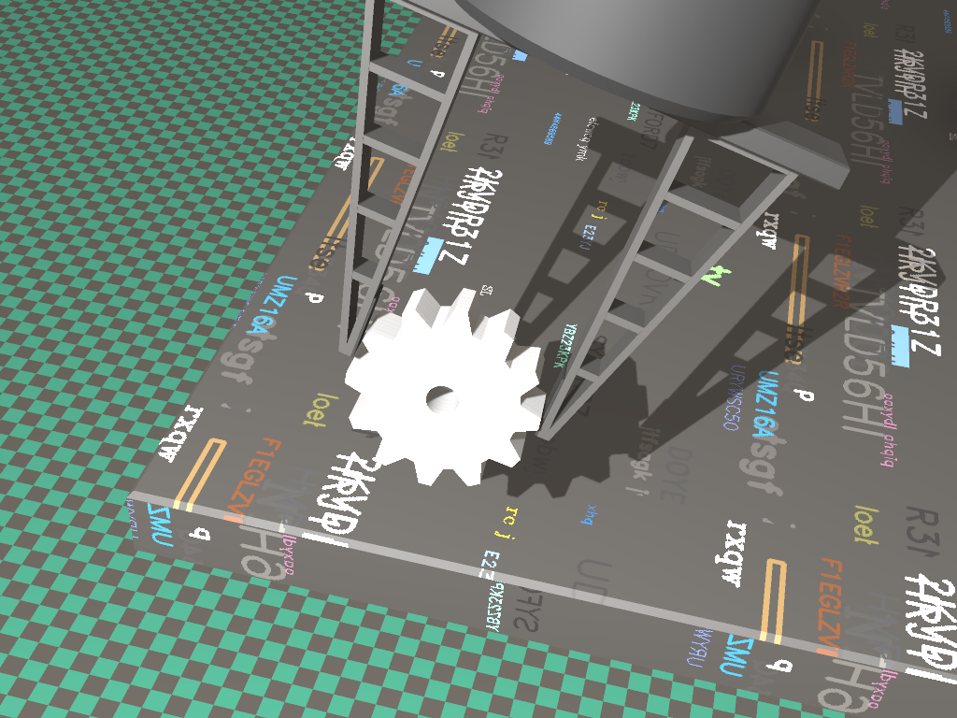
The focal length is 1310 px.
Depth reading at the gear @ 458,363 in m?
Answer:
Depth: 0.33m.
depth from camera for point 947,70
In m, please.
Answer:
I'd say 0.70m.
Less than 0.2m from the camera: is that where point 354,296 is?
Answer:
no
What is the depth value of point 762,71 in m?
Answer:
I'd estimate 0.27m.
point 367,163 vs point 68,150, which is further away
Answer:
Probably point 68,150.
